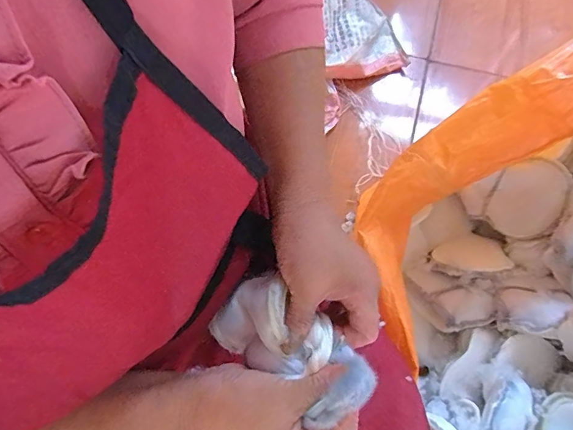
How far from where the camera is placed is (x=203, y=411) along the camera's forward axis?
28.4 centimetres

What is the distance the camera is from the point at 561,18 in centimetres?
103.7

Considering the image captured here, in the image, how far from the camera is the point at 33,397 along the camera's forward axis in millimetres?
233

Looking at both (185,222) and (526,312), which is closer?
(185,222)

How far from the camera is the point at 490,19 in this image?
43.65 inches

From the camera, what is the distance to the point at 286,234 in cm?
31.1

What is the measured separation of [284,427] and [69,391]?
5.46 inches

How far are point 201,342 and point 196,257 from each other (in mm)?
150

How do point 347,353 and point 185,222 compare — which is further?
point 347,353

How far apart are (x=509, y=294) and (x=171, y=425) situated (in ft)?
2.010

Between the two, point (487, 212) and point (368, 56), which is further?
point (368, 56)

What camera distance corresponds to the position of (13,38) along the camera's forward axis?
13.6 centimetres

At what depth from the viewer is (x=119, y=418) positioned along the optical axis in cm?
28.2

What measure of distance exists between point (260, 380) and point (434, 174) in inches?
16.05

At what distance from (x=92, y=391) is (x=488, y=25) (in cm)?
122.9

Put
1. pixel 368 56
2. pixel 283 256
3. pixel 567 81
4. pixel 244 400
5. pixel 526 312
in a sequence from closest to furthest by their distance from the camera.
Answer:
1. pixel 244 400
2. pixel 283 256
3. pixel 567 81
4. pixel 526 312
5. pixel 368 56

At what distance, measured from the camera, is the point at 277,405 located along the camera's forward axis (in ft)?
0.904

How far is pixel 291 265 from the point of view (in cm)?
30.7

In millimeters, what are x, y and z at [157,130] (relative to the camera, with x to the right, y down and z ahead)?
(-64, -41, 205)

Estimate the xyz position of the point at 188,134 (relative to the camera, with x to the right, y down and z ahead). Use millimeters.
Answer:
(-51, -42, 219)

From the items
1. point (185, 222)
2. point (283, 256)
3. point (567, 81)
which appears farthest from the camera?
point (567, 81)

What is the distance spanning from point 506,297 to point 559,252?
0.110m

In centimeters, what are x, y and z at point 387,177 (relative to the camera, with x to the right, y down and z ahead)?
(14.0, -5.1, 57.5)
